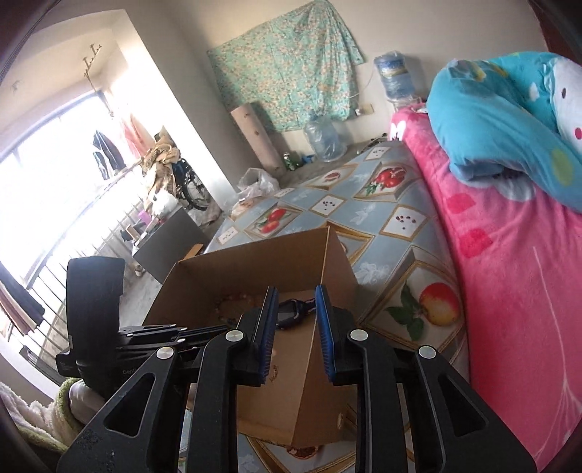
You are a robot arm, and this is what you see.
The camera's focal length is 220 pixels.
[request] Straight-line distance, the point at <275, 199> to the point at <258, 178>?
[A] 0.767 meters
[B] 0.390 meters
[C] 1.512 meters
[D] 0.198 meters
[reply] C
[request] Quick one: depth of the point at <258, 193>?
[A] 8.973 meters
[B] 5.264 meters
[C] 1.812 meters
[D] 3.088 meters
[reply] C
[request] Can you tell how far the point at <438, 247> is from the camera?
[A] 0.264 meters
[B] 0.187 meters
[reply] A
[request] How far back from the lens is the point at <275, 199>?
[A] 0.181 meters
[B] 0.638 meters
[C] 0.340 meters
[D] 0.097 meters
[reply] B
[request] Please report the distance between the lens and the point at <258, 178>.
[A] 2.047 meters
[B] 0.718 meters
[C] 1.213 meters
[D] 3.457 meters
[reply] A
[request] Verify: the point at <303, 312> has smaller depth from the camera than the point at <132, 130>.
[A] Yes
[B] No
[reply] A
